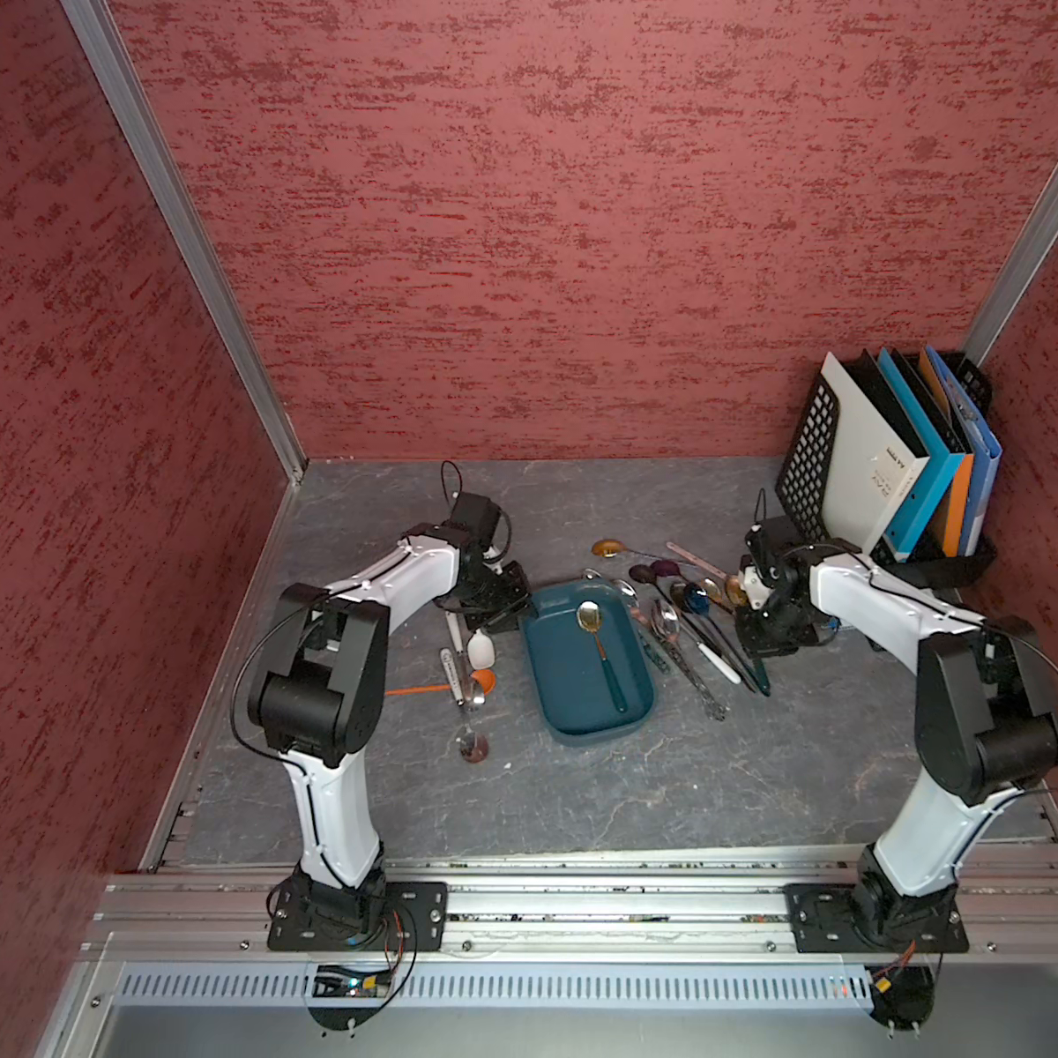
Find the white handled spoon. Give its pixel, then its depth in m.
(703, 648), 0.973 m
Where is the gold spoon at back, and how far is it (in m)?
(612, 547), 1.113 m
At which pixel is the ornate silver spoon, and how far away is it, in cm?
(665, 616), 98.4 cm
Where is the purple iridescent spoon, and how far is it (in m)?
(648, 574), 1.069 m
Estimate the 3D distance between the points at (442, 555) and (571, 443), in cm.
59.9
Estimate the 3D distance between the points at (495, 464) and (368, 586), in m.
0.70
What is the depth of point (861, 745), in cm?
89.2
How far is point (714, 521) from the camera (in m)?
1.15
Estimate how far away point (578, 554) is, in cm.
110.5
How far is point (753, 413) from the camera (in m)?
1.18
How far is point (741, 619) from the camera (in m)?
0.86
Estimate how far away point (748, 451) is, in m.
1.25
